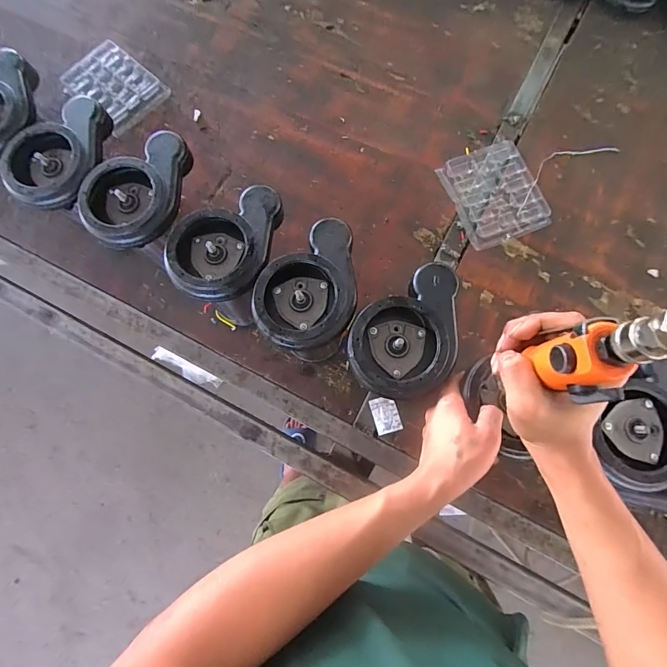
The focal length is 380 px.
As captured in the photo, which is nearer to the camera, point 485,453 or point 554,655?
point 485,453

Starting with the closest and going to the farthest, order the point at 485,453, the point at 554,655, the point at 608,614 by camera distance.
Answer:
the point at 608,614 < the point at 485,453 < the point at 554,655

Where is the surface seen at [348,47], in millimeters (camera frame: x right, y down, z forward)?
(31, -584, 771)

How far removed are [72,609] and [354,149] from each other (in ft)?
5.631

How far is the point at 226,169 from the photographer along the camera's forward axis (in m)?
0.716

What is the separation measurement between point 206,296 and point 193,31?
693 mm

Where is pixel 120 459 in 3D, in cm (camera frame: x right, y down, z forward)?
(-83.3, 49.3, 147.5)

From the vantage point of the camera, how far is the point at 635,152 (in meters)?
0.690

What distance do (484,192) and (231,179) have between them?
46.0 centimetres

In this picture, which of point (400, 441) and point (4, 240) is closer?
point (400, 441)

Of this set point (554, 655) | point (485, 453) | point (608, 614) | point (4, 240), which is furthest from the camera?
point (4, 240)

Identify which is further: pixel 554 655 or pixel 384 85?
pixel 384 85

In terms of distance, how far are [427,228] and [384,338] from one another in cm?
30.8

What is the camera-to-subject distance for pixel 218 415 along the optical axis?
597mm

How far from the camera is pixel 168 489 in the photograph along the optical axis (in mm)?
1344

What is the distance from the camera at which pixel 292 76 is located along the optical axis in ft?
2.503

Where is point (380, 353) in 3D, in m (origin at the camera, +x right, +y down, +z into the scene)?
(0.056, 0.023, 0.444)

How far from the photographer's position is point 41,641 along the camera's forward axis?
1.295 m

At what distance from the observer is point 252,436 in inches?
23.30

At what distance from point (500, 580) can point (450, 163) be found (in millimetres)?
666

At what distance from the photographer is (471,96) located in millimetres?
735

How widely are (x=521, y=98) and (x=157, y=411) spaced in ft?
4.956

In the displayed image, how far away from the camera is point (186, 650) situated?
0.246m
